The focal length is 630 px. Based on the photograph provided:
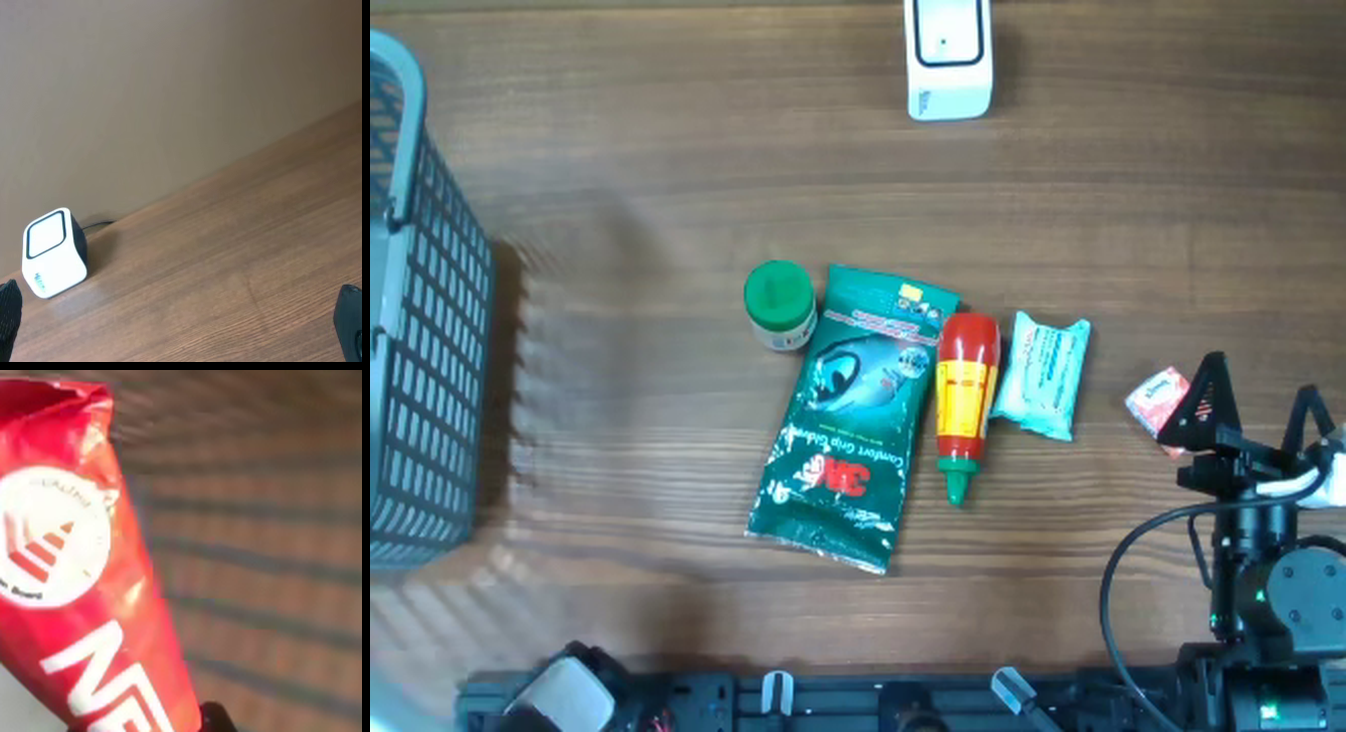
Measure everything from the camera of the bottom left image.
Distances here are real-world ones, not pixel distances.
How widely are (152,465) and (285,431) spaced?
0.113 meters

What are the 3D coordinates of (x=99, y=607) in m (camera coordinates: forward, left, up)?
(0.071, 0.009, -0.006)

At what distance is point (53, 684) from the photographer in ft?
0.238

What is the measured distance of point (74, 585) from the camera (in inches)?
2.73

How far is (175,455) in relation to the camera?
41.6 cm

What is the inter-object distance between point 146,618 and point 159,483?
388mm

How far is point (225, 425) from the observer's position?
0.367 m

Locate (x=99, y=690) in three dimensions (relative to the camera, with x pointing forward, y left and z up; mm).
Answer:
(73, 9, -16)

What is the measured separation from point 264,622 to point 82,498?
339mm

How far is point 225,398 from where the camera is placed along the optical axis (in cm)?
33.3

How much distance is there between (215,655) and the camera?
0.418 m

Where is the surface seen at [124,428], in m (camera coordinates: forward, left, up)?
(0.385, 0.035, 0.076)

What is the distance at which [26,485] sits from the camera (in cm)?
6.6

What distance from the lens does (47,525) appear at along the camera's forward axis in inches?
2.64

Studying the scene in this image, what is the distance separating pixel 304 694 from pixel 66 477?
32.3 cm

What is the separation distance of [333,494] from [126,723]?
1.050 ft

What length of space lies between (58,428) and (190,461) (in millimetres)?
362

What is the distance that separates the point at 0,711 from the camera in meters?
0.411
